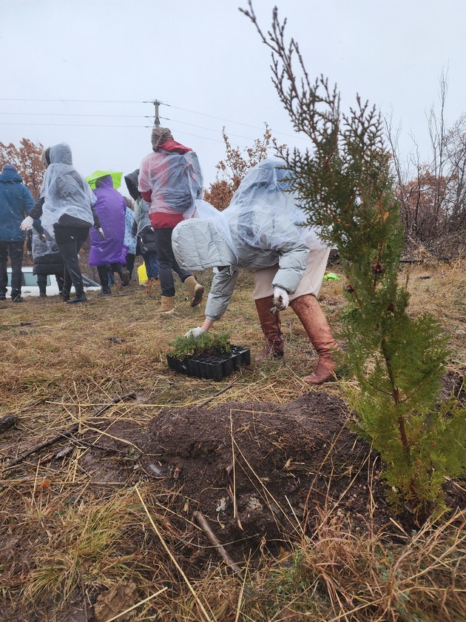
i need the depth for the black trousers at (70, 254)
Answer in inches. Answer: 171.1 inches
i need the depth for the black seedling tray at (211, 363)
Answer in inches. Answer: 81.7 inches
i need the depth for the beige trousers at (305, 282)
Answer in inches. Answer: 79.5 inches
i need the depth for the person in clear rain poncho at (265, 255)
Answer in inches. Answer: 81.7 inches
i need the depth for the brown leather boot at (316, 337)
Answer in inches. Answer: 78.2 inches
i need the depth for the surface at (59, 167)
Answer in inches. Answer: 164.7 inches
